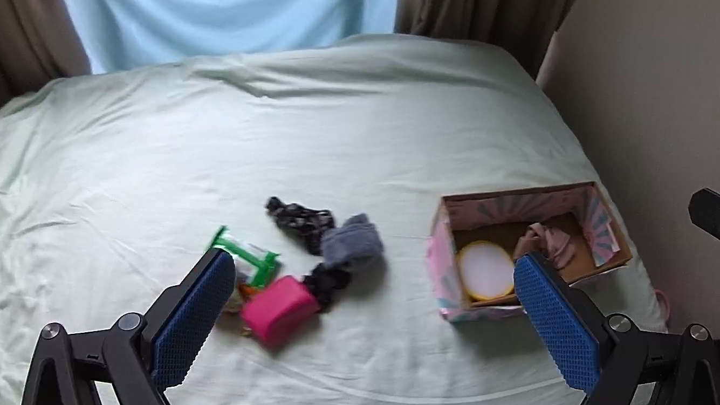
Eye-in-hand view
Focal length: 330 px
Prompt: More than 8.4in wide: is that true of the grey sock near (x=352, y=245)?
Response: No.

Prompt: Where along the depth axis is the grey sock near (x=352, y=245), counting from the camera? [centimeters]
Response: 48.5

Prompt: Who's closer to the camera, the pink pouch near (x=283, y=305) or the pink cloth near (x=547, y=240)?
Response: pink pouch

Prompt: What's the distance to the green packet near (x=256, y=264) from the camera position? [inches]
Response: 19.5

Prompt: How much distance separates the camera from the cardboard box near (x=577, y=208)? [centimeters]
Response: 55.7

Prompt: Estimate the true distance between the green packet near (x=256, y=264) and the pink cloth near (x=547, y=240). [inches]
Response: 19.1

